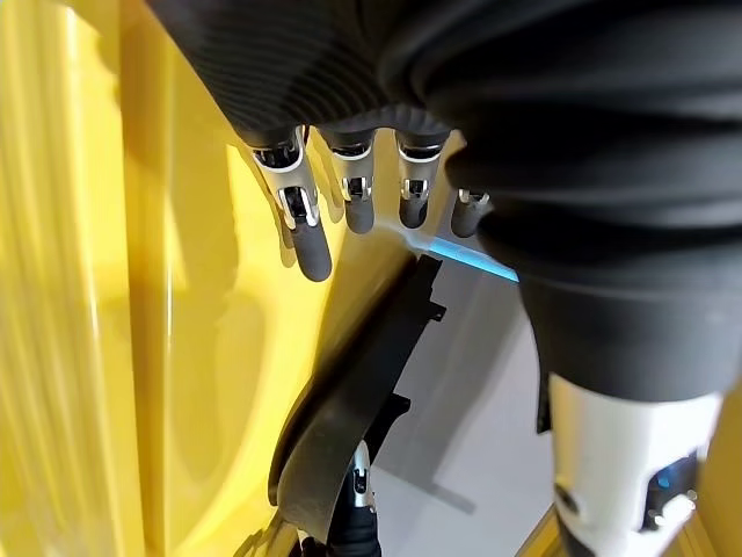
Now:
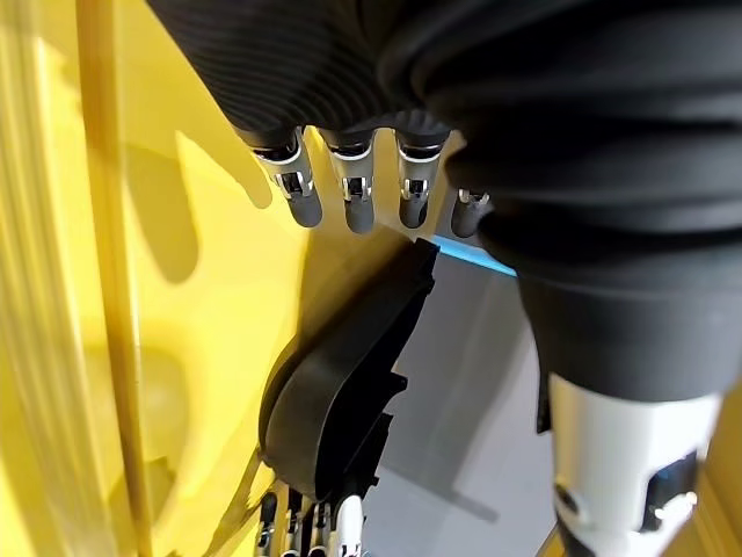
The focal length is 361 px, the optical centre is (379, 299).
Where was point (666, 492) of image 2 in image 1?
on the gripper
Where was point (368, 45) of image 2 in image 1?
on the gripper
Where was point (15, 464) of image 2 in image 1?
out of view
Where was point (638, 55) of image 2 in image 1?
on the gripper
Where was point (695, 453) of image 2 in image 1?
on the gripper
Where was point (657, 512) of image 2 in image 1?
on the gripper
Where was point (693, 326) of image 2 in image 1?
on the gripper
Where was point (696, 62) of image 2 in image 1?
on the gripper
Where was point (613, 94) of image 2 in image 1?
on the gripper
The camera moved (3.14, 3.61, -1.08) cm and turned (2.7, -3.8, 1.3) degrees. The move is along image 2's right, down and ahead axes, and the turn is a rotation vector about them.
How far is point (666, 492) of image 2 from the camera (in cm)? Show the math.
Match in image 1: it moves with the camera, so can't triangulate
Estimated depth ≈ 6.1 cm
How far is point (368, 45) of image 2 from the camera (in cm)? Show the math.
Match in image 1: it moves with the camera, so can't triangulate
Estimated depth ≈ 6.2 cm
